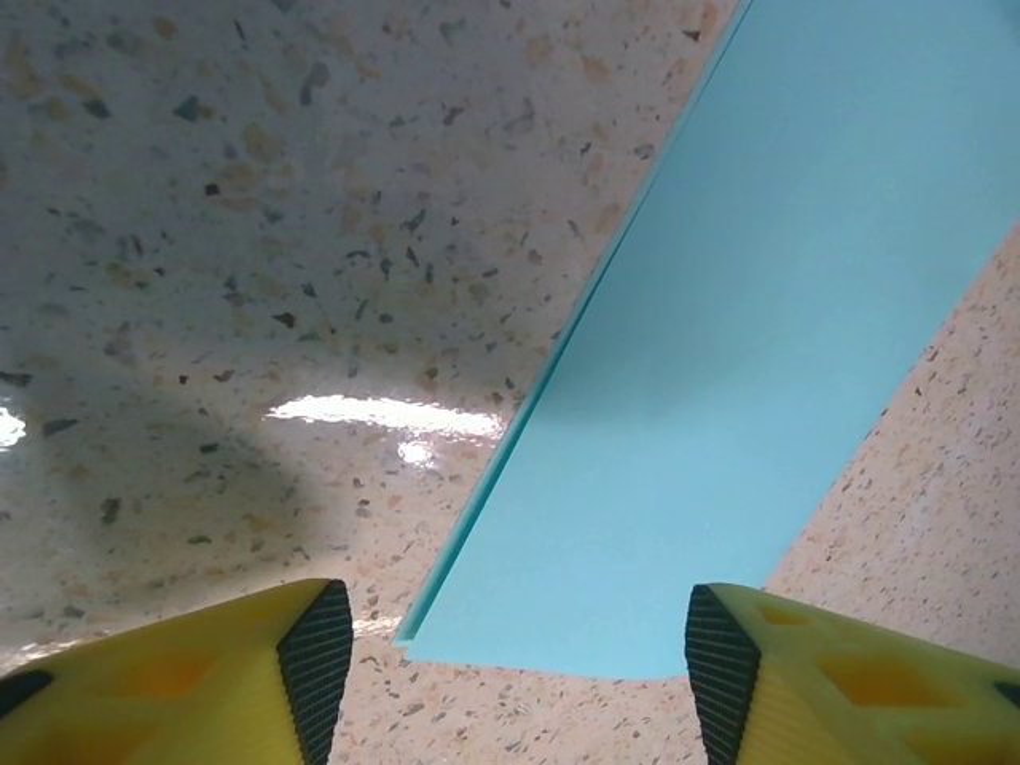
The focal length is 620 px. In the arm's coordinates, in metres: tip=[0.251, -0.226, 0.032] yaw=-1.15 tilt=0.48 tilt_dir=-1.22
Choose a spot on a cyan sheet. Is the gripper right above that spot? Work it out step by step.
Cyan sheet: at (831, 195)
Where the gripper would land: (459, 516)
Offset right in the image ≈ 0.076 m
Offset up in the image ≈ 0.050 m
Image right, in the arm's axes = (cos(yaw), sin(yaw)) = (cos(-1.15), sin(-1.15)) = (0.408, -0.913)
Image up, in the arm's axes = (-sin(yaw), cos(yaw)) = (0.913, 0.408)
Move = offset right * image right + offset up * image up = 0.076 * (0.408, -0.913) + 0.050 * (0.913, 0.408) = (0.077, -0.049) m
New position = tip + move = (0.251, -0.226) + (0.077, -0.049) = (0.328, -0.275) m
Distance to move = sqrt(0.077^2 + (-0.049)^2) = 0.091 m
Lined up (within 0.02 m)? 0.091 >= 0.02, so no
